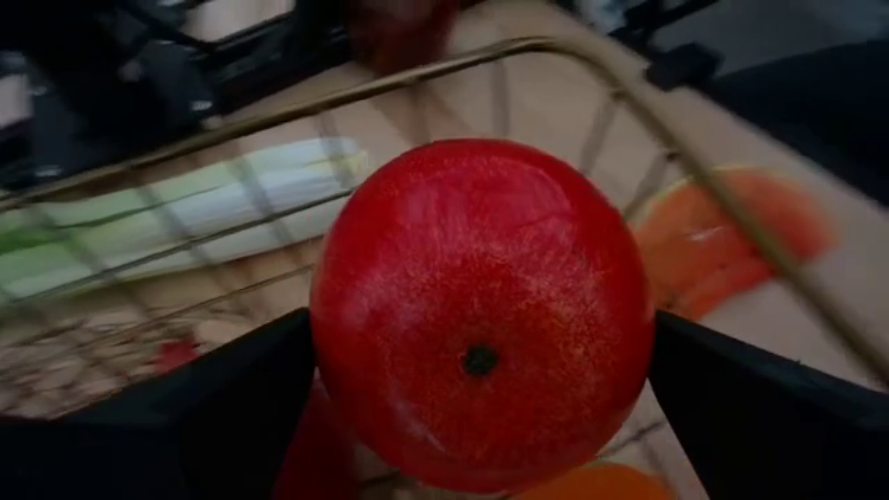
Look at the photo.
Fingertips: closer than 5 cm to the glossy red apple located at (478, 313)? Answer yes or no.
Yes.
